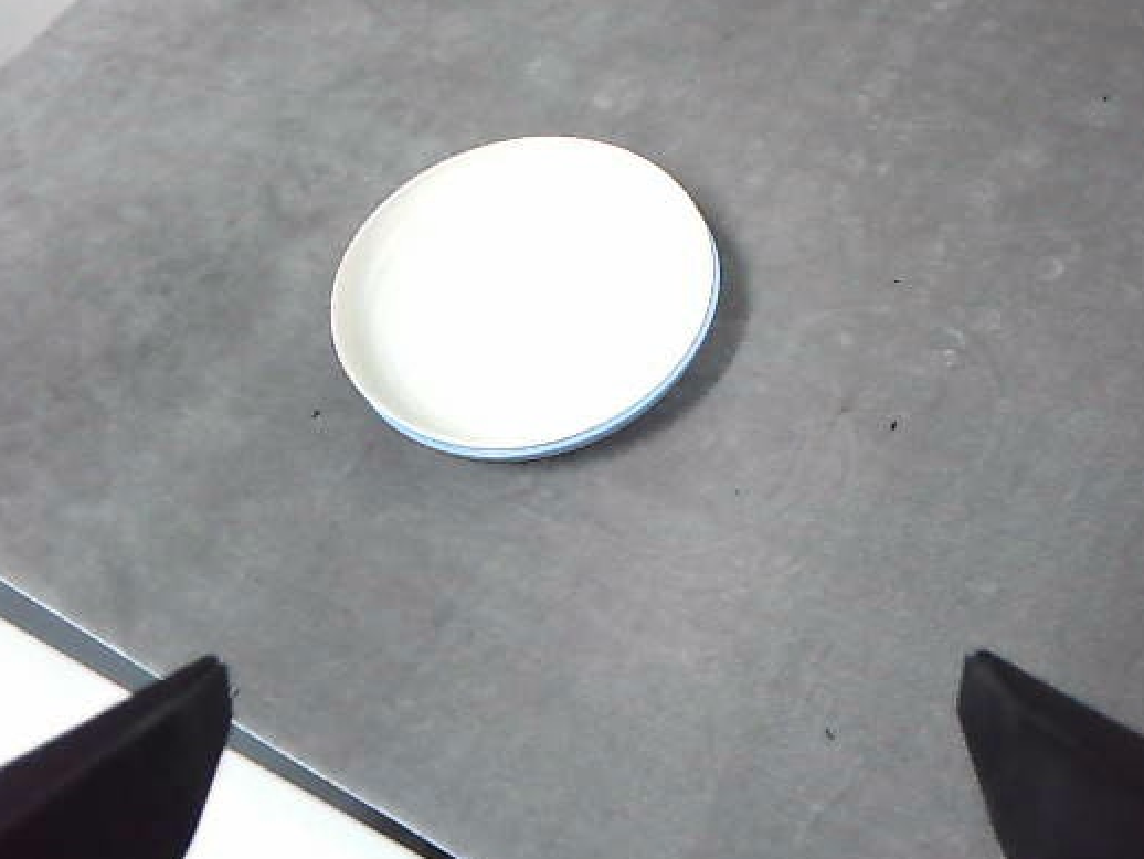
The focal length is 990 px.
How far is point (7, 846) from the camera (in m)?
0.08
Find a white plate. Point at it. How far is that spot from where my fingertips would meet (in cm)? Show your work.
Where the fingertips would meet: at (602, 686), depth: about 12.3 cm
White plate: at (522, 285), depth: about 54.2 cm
Forward = object depth - fingertip depth = 54.2 - 12.3 = 41.9 cm
Right of the fingertips: about -4.0 cm
Down from the fingertips: about -11.8 cm
Distance = sqrt(forward^2 + right^2 + down^2) = sqrt(41.9^2 + (-4.0)^2 + (-11.8)^2) = 43.7 cm
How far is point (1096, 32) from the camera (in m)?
0.57
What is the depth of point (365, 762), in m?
0.43
